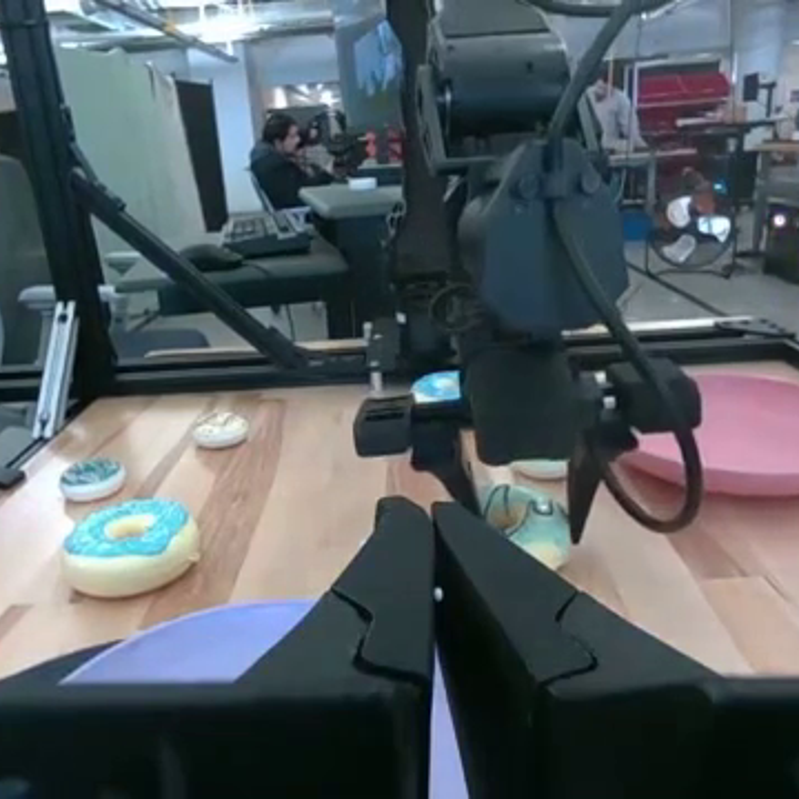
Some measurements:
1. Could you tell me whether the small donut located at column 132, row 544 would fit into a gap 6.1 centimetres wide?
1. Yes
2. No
2
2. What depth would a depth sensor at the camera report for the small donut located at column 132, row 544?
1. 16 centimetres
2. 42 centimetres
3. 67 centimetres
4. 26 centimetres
2
